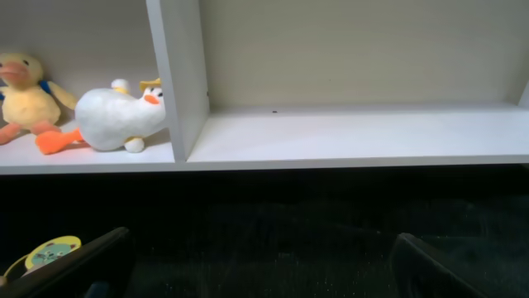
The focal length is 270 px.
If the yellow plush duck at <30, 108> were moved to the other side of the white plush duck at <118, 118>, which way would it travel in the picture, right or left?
right
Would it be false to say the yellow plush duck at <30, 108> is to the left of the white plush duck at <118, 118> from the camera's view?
no
